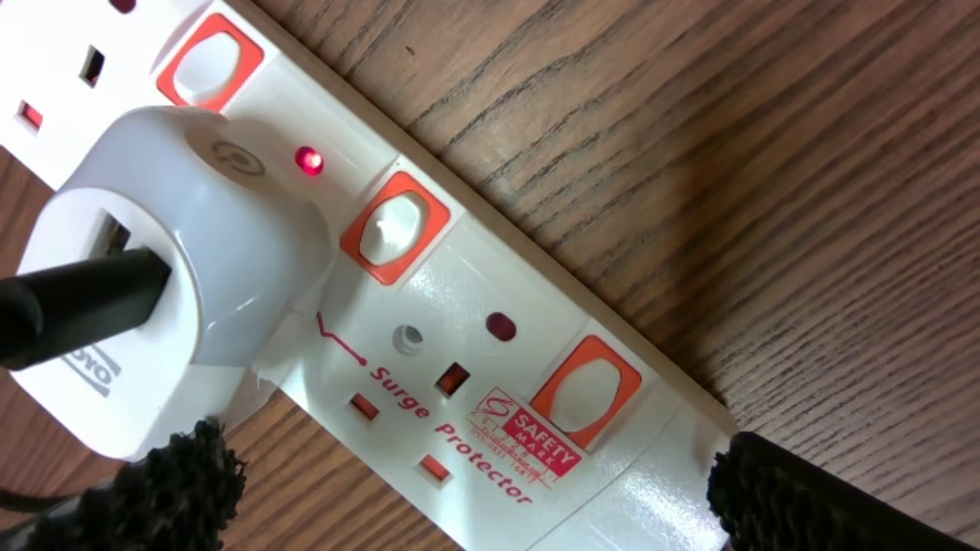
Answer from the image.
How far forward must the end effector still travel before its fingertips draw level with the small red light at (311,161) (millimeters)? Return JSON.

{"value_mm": 36}

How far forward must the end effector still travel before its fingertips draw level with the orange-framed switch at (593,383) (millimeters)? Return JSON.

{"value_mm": 15}

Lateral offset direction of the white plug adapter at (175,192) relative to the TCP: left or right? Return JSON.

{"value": "left"}

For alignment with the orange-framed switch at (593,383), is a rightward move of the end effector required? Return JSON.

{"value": true}

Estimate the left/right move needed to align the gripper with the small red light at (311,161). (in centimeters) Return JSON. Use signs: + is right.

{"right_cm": -3.8}

